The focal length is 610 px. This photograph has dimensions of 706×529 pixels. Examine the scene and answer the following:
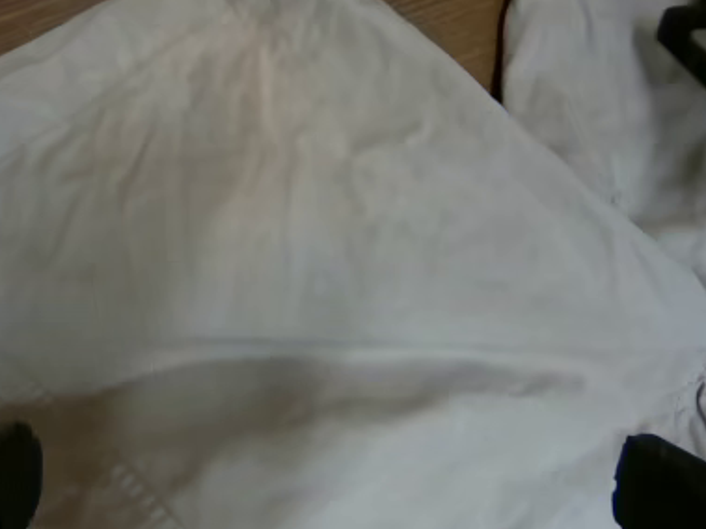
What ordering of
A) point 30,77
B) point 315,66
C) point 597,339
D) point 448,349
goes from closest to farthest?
point 30,77, point 315,66, point 448,349, point 597,339

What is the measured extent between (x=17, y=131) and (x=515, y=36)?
0.774 feet

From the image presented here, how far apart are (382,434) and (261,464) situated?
2.30 inches

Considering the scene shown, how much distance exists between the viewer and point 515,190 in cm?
30.5

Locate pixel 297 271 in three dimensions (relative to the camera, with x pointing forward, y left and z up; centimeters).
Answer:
(27.8, 2.6, -0.3)

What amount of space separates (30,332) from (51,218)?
49 mm

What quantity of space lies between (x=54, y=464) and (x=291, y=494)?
10.4 cm

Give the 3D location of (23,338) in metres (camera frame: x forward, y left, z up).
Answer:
(0.249, 0.139, -0.031)

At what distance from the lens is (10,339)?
24.8 cm

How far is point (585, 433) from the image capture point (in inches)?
12.62

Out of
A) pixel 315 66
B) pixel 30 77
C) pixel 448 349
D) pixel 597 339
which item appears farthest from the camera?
pixel 597 339

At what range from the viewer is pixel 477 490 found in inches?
12.04

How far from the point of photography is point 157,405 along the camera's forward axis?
0.868ft

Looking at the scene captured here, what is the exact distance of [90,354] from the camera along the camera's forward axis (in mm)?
256

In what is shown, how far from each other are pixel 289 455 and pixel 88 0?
0.220 m

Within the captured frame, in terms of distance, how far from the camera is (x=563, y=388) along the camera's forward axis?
316 mm

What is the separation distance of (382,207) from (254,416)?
11.3 cm

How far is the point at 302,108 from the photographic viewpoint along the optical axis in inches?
10.85

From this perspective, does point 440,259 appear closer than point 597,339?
Yes

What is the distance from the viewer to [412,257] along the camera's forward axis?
292mm

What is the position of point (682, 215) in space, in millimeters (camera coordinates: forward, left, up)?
(331, -178, 27)

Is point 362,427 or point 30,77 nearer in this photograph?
point 30,77

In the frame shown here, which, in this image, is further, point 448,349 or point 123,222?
point 448,349
